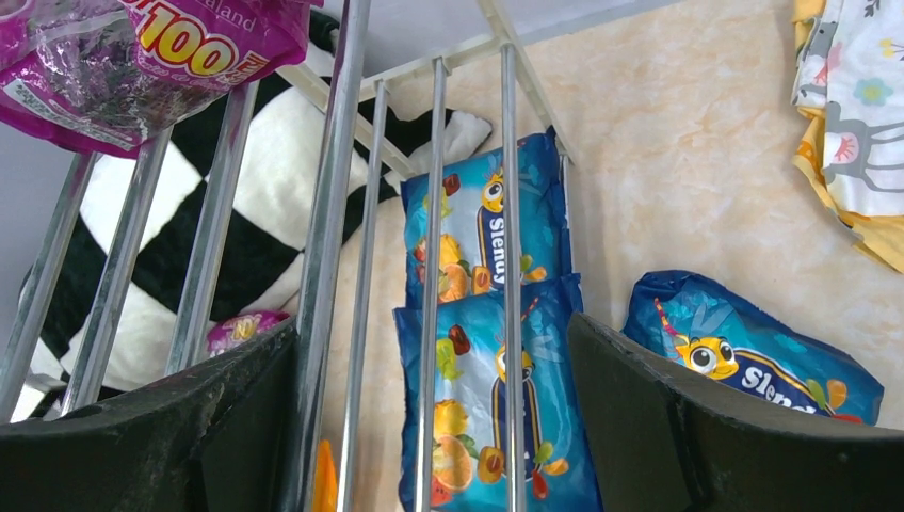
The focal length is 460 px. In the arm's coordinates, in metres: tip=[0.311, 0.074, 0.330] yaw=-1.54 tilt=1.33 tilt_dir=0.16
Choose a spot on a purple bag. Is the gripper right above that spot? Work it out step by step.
Purple bag: pixel (114, 66)
Where the gripper would land: (608, 415)
Error right in the image: about -0.090 m
Error up in the image: about 0.085 m
Image right, in the arm's axes = (cos(yaw), sin(yaw)) = (cos(-1.54), sin(-1.54)) = (0.031, -1.000)
Image up, in the arm's axes = (-sin(yaw), cos(yaw)) = (1.000, 0.031)
Move = error right * image right + error up * image up = -0.090 * (0.031, -1.000) + 0.085 * (1.000, 0.031) = (0.082, 0.093) m
New position = tip + move = (0.311, 0.074) + (0.082, 0.093) = (0.393, 0.167) m
Distance to move = sqrt(0.082^2 + 0.093^2) = 0.124 m
Lined up (within 0.02 m)? 0.124 >= 0.02, so no
